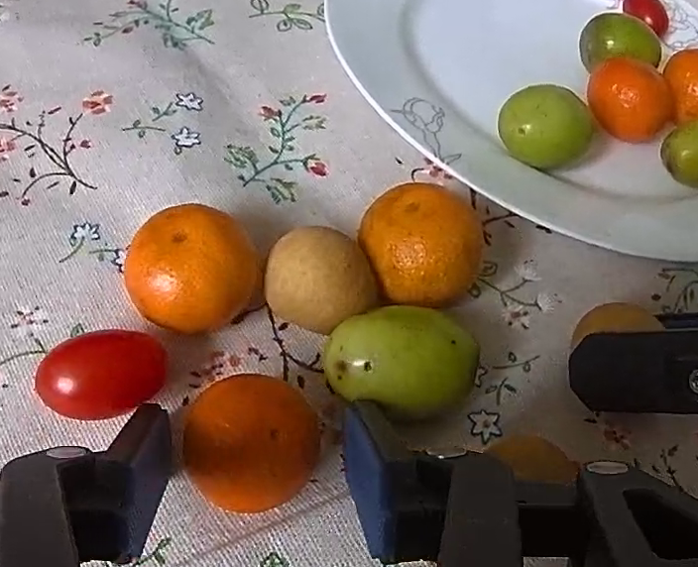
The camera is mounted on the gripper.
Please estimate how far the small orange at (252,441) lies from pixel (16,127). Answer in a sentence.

The real-world distance between the small orange at (252,441) and pixel (16,127) is approximately 141 millimetres.

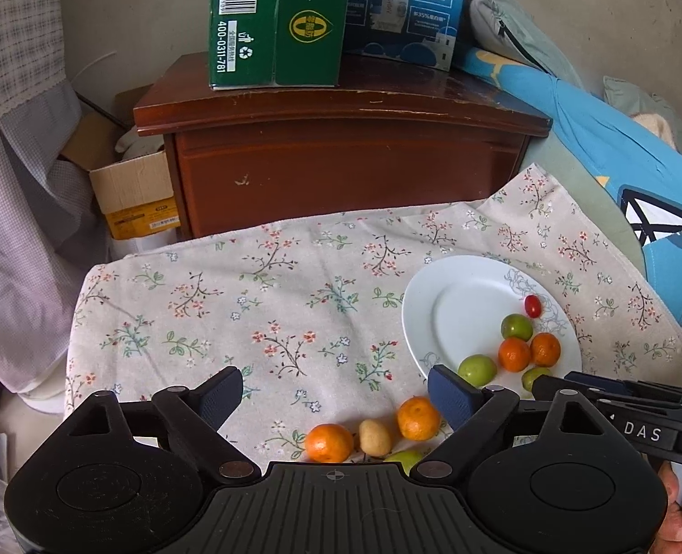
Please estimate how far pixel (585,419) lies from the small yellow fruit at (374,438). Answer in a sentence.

The real-world distance between pixel (585,419) and the small yellow fruit at (374,438) is approximately 169 millimetres.

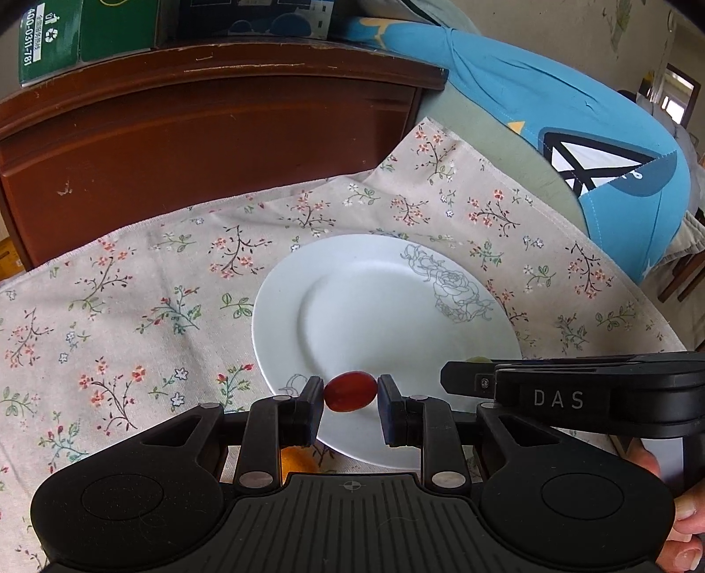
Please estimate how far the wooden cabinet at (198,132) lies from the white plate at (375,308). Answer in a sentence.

The real-world distance between the wooden cabinet at (198,132) and the white plate at (375,308) is approximately 213 millimetres.

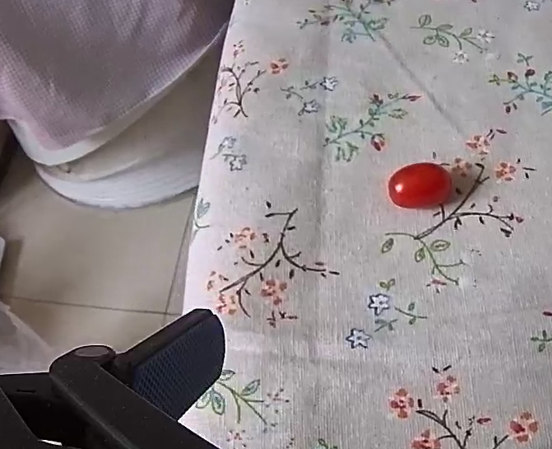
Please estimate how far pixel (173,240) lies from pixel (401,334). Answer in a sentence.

The real-world distance between pixel (173,240) and pixel (401,334) is approximately 495 millimetres.

